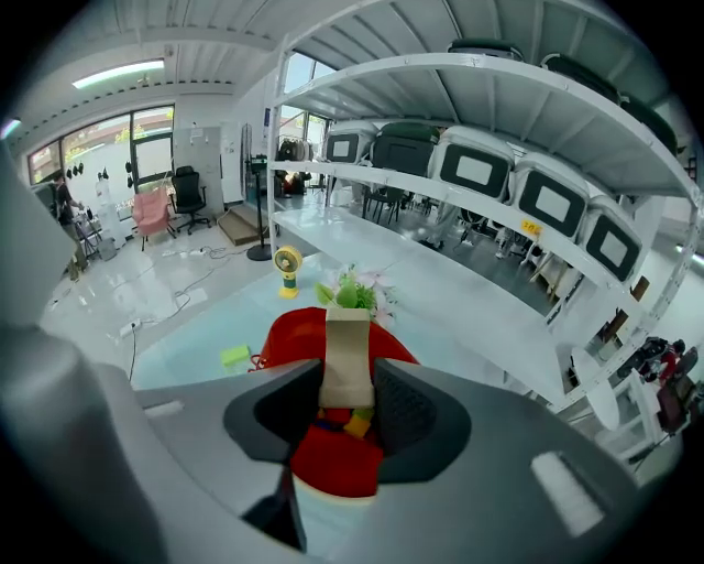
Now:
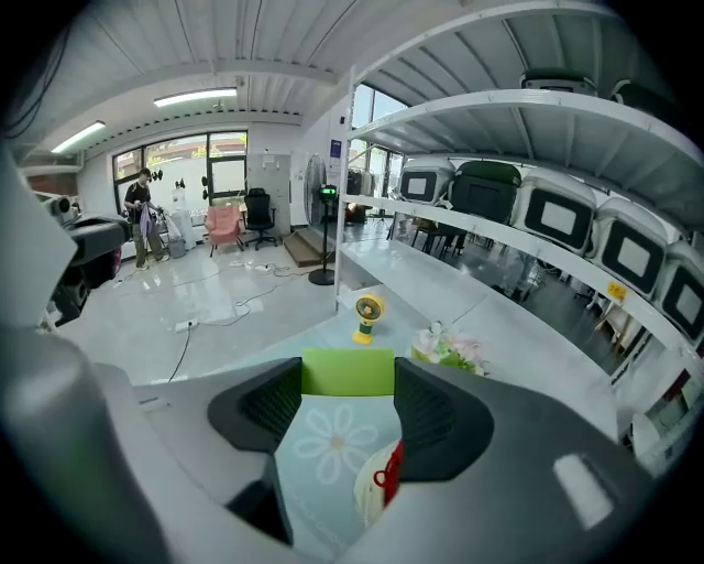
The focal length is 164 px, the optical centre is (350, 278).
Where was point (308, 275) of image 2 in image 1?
[246, 253]
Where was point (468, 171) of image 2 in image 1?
[388, 131]
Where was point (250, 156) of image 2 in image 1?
[176, 132]
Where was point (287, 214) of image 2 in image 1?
[219, 191]
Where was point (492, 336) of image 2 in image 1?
[418, 282]
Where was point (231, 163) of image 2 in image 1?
[156, 142]
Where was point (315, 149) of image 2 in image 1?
[248, 119]
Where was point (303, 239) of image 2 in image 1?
[238, 216]
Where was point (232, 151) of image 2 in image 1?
[158, 129]
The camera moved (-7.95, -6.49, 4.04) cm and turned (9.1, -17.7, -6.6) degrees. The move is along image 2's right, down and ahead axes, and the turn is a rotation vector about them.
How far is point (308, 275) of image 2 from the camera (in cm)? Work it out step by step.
Same point in image 1: (246, 253)
Lens distortion: too large to triangulate
Depth by eye ~ 218.9 cm
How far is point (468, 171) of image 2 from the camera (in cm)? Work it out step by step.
Same point in image 1: (388, 131)
Lens distortion: too large to triangulate
Depth by eye ~ 52.9 cm
